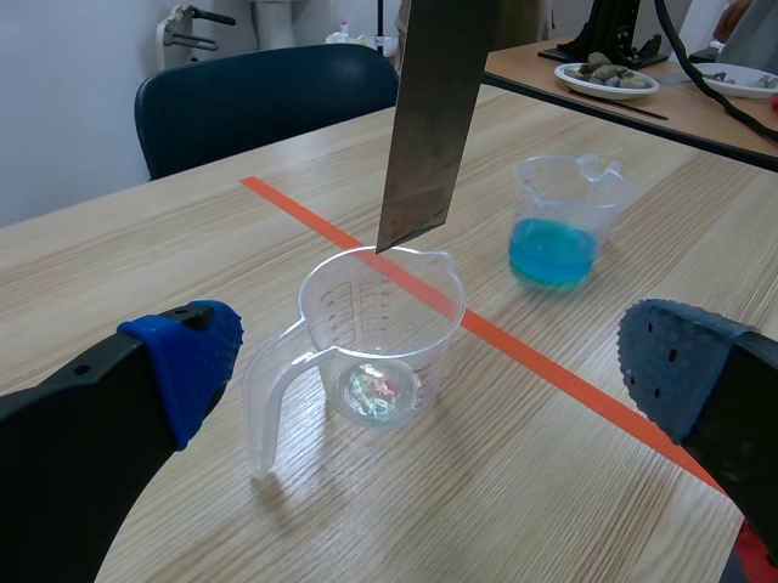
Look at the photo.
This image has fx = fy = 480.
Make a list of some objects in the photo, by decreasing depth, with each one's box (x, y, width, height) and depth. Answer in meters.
black monitor stand: [539, 0, 128, 69], 0.982 m
white plate: [695, 63, 83, 37], 0.926 m
gray stone: [587, 52, 24, 18], 0.856 m
gray stone: [620, 78, 29, 11], 0.833 m
gray stone: [591, 66, 35, 15], 0.826 m
white plate: [554, 63, 105, 38], 0.807 m
dark blue chair: [135, 44, 264, 136], 0.618 m
blue liquid: [509, 219, 88, 65], 0.399 m
clear plastic measuring cup: [509, 154, 124, 130], 0.364 m
clear plastic measuring cup: [244, 248, 222, 228], 0.339 m
orange tape strip: [241, 176, 482, 316], 0.321 m

